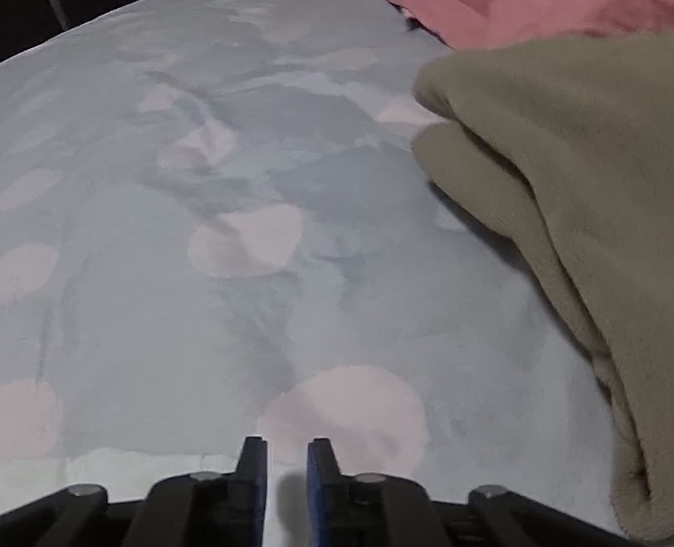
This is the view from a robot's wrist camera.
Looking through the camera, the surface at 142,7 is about 982 mm away.
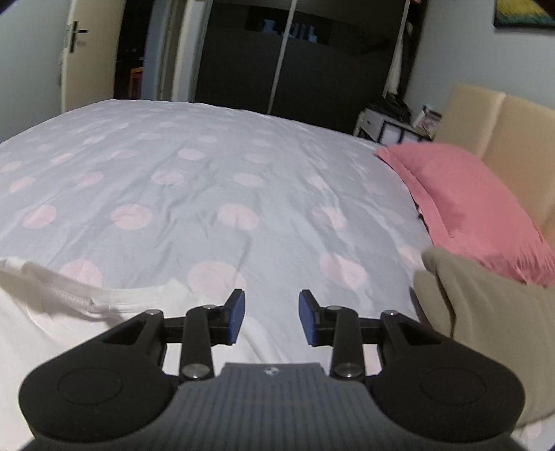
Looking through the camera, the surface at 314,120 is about 1972 mm away.
